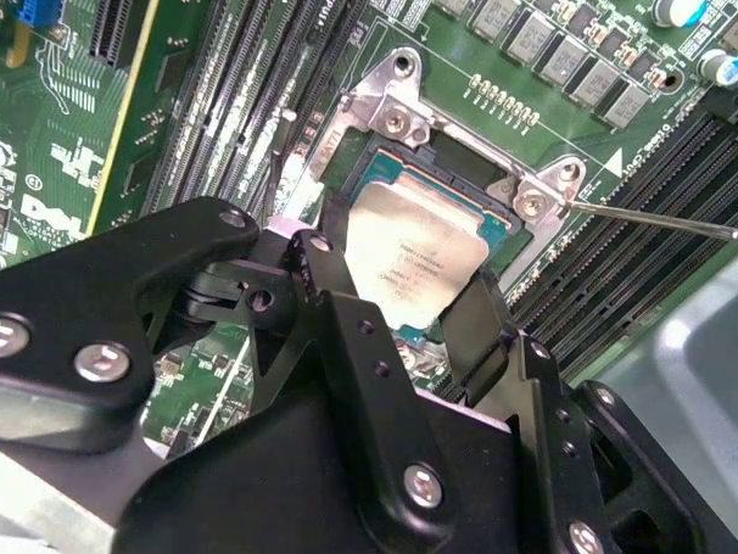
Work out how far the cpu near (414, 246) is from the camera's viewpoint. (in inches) Around 5.6 inches.
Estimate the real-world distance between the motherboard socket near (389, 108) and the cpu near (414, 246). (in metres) Around 0.039 metres.
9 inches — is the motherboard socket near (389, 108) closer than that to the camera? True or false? True.
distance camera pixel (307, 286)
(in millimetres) Around 99 millimetres.
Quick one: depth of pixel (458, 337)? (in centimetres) Around 14.3 centimetres.
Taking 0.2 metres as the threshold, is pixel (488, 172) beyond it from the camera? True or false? False.
